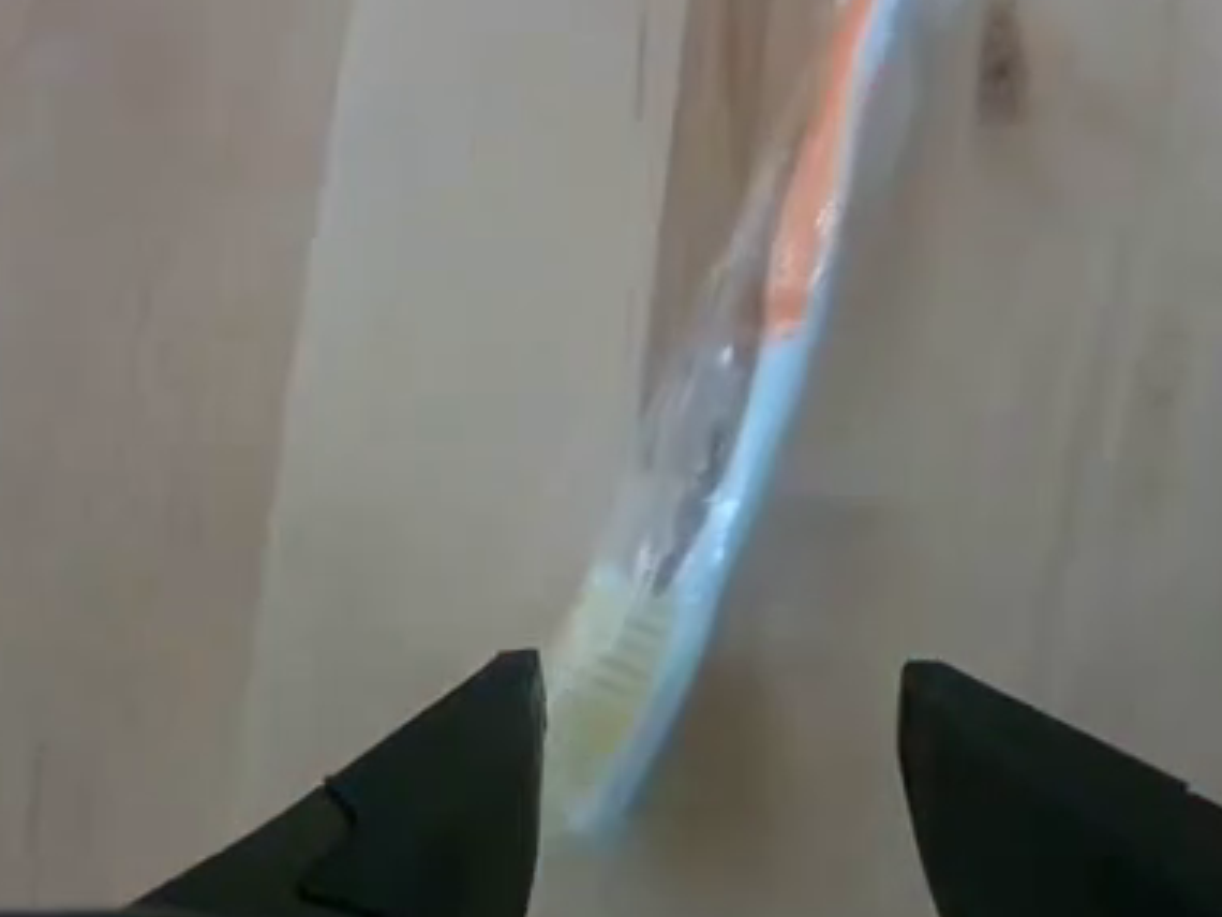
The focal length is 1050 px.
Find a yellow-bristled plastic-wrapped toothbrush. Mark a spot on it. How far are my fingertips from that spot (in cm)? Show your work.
Where the fingertips would meet: pixel (725, 702), depth ~ 11.0 cm
Yellow-bristled plastic-wrapped toothbrush: pixel (625, 654), depth ~ 12.9 cm
Ahead = object depth - fingertip depth = 12.9 - 11.0 = 1.9 cm
Right of the fingertips ~ -1.1 cm
Down from the fingertips ~ -0.2 cm
Straight-line distance = sqrt(ahead**2 + right**2 + down**2) = sqrt(1.9**2 + (-1.1)**2 + (-0.2)**2) = 2.2 cm
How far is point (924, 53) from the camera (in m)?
0.150
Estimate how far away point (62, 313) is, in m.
0.124
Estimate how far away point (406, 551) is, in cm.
13.0
